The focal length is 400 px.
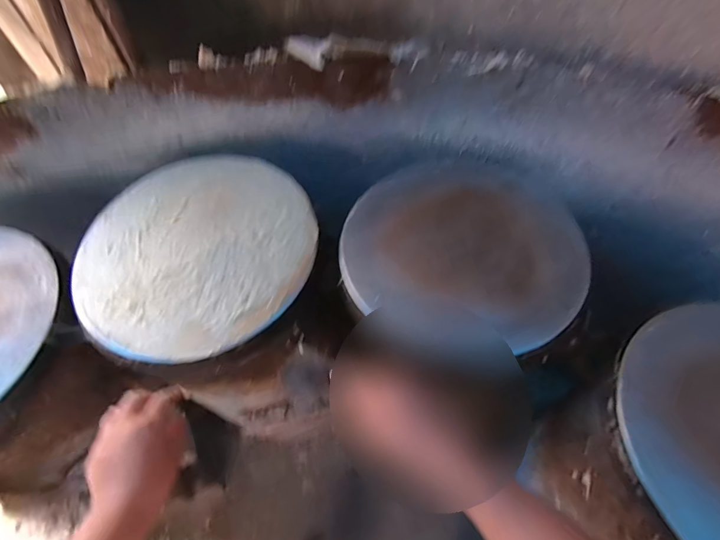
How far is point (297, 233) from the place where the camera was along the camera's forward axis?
0.638 m

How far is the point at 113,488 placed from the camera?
0.369m

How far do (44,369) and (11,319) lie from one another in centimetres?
8.9

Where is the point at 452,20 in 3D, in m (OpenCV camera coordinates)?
(0.197, -0.528, 0.840)

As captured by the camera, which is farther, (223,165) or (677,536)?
(223,165)

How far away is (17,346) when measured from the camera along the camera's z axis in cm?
56.3

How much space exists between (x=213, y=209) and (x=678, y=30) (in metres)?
0.835

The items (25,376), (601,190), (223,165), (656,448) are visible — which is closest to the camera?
(656,448)

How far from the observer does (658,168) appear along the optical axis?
74.5cm

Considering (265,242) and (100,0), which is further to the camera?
(100,0)

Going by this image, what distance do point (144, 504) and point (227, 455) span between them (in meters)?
0.988

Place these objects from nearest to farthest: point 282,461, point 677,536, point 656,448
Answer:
point 677,536 → point 656,448 → point 282,461

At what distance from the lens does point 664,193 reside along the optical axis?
770 mm

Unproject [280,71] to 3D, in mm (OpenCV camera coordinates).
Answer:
(-141, -355, 708)

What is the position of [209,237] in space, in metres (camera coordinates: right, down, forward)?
(-0.239, -0.051, 0.629)

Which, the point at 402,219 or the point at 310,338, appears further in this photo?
the point at 310,338

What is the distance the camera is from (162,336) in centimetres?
55.7

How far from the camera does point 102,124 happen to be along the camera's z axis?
747mm

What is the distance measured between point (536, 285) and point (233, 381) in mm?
496

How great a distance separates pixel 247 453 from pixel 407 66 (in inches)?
46.54

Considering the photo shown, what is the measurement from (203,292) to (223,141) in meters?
0.387

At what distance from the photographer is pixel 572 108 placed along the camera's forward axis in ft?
2.348

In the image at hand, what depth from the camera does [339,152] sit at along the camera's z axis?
2.867 ft
